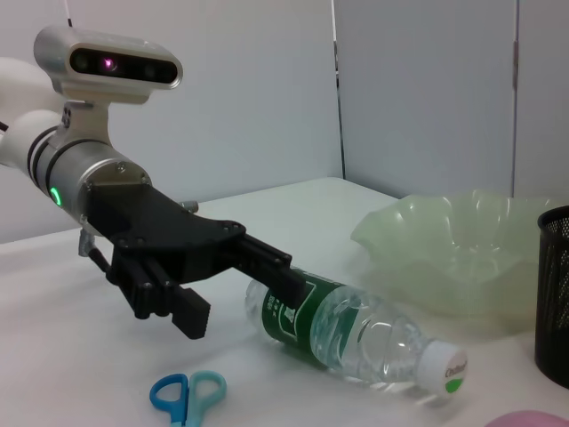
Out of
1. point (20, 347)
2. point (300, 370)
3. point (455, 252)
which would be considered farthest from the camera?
point (455, 252)

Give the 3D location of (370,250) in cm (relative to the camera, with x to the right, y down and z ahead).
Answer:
(7.3, 3.3, 49.3)

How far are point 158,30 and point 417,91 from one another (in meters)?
0.38

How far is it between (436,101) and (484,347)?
36.4 cm

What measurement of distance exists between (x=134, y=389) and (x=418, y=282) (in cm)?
23.4

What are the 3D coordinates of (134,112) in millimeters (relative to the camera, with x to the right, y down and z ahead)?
(-232, -152, 806)

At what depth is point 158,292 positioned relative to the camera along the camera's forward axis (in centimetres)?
27.7

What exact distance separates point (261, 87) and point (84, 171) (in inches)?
21.69

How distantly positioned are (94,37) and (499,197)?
16.86 inches

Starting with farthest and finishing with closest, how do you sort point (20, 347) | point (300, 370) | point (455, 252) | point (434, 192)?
point (434, 192) > point (455, 252) > point (20, 347) > point (300, 370)

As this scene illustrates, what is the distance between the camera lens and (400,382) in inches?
14.78

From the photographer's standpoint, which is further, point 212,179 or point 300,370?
point 212,179

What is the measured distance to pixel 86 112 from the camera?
0.37 m

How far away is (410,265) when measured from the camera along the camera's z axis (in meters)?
0.43

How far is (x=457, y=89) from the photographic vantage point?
0.64m

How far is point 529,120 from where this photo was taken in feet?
1.79

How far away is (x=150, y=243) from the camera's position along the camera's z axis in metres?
0.30

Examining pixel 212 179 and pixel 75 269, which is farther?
pixel 212 179

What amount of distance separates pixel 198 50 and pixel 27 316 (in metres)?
0.46

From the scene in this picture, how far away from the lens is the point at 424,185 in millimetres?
738

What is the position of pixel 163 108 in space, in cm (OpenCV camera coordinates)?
(-19.3, -16.2, 81.8)

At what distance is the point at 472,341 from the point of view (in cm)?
41.6
